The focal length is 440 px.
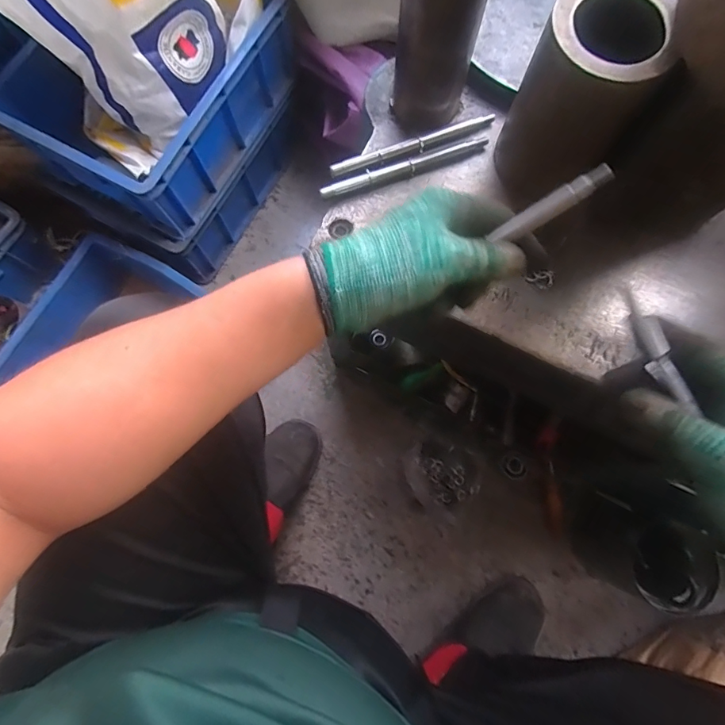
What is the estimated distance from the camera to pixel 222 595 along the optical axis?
0.390 meters

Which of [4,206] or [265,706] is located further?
[4,206]

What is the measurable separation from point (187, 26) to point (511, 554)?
0.955 m

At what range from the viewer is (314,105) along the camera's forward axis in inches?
32.83

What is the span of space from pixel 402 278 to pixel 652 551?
0.642m

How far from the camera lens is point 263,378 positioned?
30.4 centimetres

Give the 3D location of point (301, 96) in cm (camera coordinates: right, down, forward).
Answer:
(-11.0, -48.3, 80.7)

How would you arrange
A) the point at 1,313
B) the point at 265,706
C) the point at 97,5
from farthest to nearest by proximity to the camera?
the point at 1,313
the point at 97,5
the point at 265,706

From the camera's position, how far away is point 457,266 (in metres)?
0.272

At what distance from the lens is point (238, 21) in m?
0.651

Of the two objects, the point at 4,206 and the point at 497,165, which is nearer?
the point at 497,165

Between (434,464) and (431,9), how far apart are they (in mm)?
622

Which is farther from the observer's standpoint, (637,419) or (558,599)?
(558,599)

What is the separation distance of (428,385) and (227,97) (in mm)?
551

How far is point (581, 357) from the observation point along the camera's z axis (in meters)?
0.380

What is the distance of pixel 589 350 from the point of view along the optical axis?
15.07 inches

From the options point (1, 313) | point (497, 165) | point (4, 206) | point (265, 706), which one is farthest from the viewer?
point (1, 313)

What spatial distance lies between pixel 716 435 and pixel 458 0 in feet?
1.094

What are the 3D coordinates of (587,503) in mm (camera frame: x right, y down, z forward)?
(398, 249, 788)

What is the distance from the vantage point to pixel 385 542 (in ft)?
2.517

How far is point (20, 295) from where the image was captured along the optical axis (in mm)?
799

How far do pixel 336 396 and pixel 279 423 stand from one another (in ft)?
0.377

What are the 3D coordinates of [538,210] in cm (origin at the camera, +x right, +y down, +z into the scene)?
(11.2, -9.7, 28.3)
